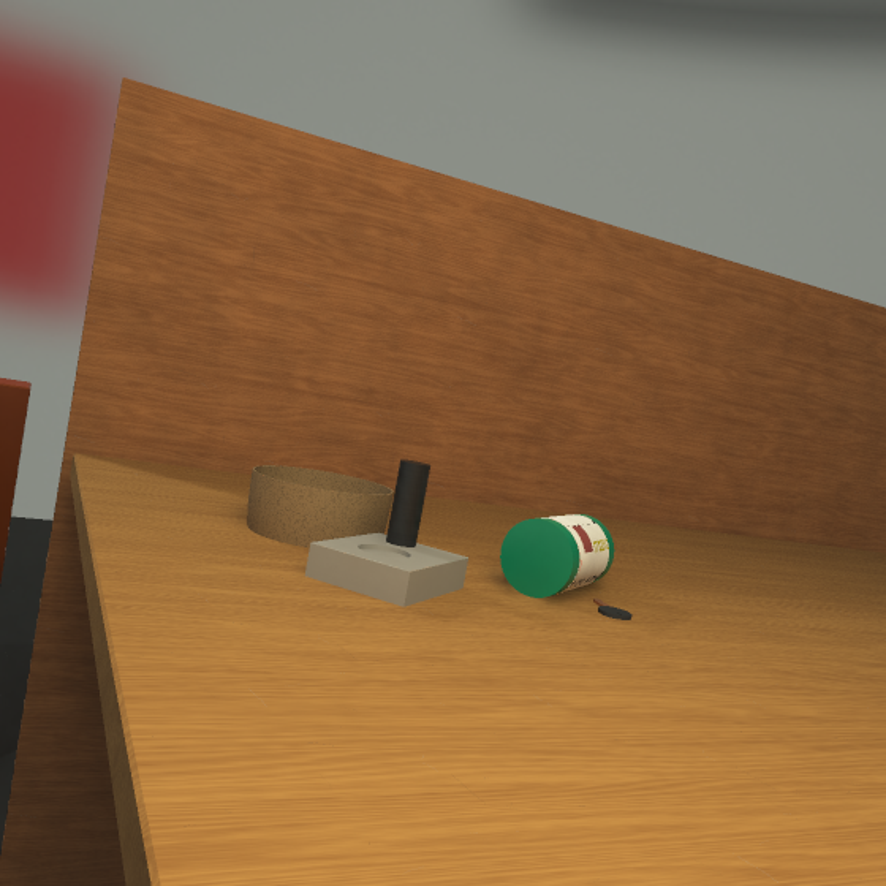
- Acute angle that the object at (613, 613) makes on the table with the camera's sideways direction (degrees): 68°
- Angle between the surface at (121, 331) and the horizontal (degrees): 90°
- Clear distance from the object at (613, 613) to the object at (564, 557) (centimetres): 1.6 centimeters
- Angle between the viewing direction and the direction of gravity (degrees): 86°
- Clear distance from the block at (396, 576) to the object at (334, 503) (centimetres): 2.9 centimeters
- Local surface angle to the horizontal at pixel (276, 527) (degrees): 83°
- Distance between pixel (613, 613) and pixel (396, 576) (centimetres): 19.4 centimeters
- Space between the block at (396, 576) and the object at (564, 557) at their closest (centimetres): 4.1 centimeters
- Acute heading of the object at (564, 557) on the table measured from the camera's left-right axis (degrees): 60°
